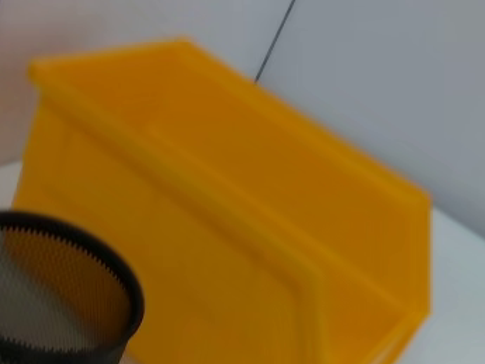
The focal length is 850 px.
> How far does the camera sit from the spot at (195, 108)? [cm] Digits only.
52.3
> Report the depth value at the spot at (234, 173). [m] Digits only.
0.522
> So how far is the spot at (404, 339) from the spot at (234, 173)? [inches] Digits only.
5.4
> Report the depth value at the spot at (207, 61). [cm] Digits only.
51.3
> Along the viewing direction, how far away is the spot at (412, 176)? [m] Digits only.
0.808
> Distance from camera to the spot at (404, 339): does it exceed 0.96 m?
no
